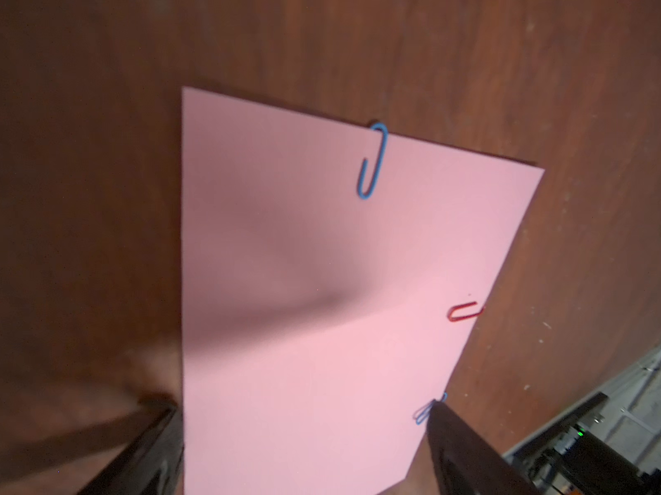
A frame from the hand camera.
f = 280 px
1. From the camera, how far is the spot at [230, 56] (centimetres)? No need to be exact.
Depth: 6 cm.
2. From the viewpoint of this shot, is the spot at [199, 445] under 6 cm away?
no
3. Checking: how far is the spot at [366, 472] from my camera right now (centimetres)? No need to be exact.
That's 17 cm.
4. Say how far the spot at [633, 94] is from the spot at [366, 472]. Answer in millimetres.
About 238 mm, straight-line.
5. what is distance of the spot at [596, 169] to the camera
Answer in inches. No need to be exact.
Maybe 6 in.
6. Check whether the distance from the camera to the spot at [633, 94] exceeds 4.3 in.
yes
